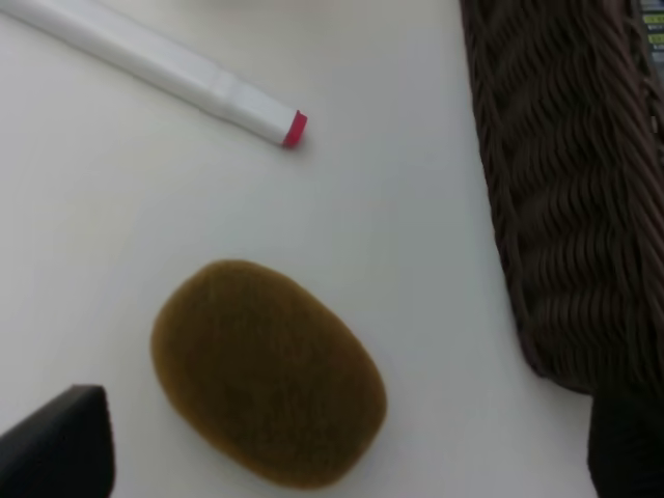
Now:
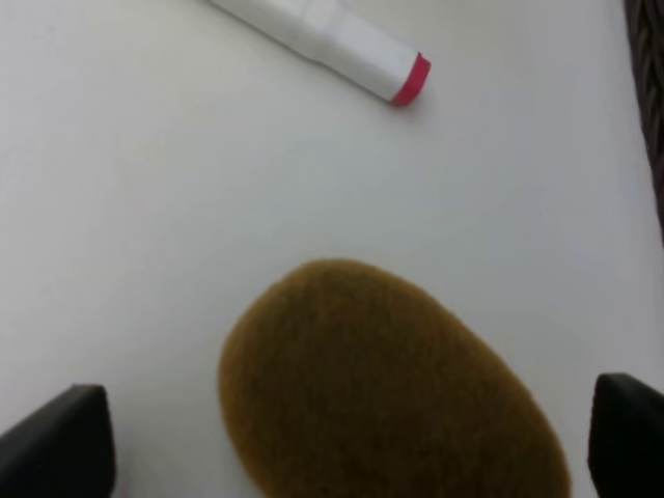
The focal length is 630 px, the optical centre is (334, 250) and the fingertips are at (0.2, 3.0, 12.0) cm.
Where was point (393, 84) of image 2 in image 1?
[280, 133]
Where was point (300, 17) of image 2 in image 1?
[209, 89]
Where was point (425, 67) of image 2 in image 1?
[303, 120]
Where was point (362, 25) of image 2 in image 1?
[255, 92]
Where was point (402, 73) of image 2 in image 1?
[285, 125]
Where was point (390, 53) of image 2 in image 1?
[276, 111]
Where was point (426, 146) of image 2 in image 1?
[310, 176]
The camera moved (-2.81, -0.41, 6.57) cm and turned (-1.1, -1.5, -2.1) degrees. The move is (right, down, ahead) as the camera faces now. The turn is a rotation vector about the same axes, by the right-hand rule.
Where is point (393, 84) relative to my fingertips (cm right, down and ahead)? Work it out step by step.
Same point in image 1: (280, 133)
Lens distortion: small
With the camera's turn undone = (280, 133) rotated by (1.1, 1.5, 2.1) degrees = (301, 119)
Parallax in x = 301 − 393 = -92 px
Pixels from centre = 301 − 334 = -33 px
Depth = (focal length × move right − pixels from centre × move ahead) ÷ parallax = (630 × (-2.81) − (-33) × 6.57) ÷ (-92) = (-1770.3 − (-216.81)) ÷ (-92) = -1553.49 ÷ (-92) = 16.9 cm
Right of the camera = (x − centre x) × depth ÷ focal length = (393 − 334) × 16.9 ÷ 630 = 1.6 cm
Down from the camera = (y − centre y) × depth ÷ focal length = (84 − 250) × 16.9 ÷ 630 = -4.5 cm
Offset = (right, down, depth) − fingertips = (1.6, -4.5, 16.9) − (0.2, 3.0, 12.0) = (1.4, -7.5, 4.9) cm
Between the fingers? no
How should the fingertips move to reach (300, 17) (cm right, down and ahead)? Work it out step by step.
Same point in image 1: (209, 89)
Lens distortion: small
With the camera's turn undone = (209, 89) rotated by (1.1, 1.5, 2.1) degrees = (232, 73)
Parallax in x = 232 − 300 = -68 px
Pixels from centre = 232 − 334 = -102 px
Depth = (focal length × move right − pixels from centre × move ahead) ÷ parallax = (630 × (-2.81) − (-102) × 6.57) ÷ (-68) = (-1770.3 − (-670.14)) ÷ (-68) = -1100.16 ÷ (-68) = 16.2 cm
Right of the camera = (x − centre x) × depth ÷ focal length = (300 − 334) × 16.2 ÷ 630 = -0.9 cm
Down from the camera = (y − centre y) × depth ÷ focal length = (17 − 250) × 16.2 ÷ 630 = -6.0 cm
Offset = (right, down, depth) − fingertips = (-0.9, -6.0, 16.2) − (0.2, 3.0, 12.0) = (-1.1, -9.0, 4.2) cm
Between the fingers? no
